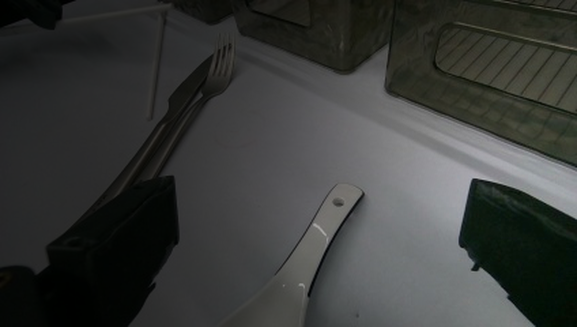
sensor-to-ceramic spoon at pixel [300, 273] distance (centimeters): 14
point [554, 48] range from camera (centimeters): 14
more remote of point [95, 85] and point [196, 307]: point [95, 85]
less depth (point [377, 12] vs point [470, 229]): point [470, 229]
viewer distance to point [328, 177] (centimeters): 18
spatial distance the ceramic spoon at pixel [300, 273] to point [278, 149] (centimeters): 9
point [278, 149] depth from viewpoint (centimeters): 20
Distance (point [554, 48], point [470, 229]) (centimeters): 12
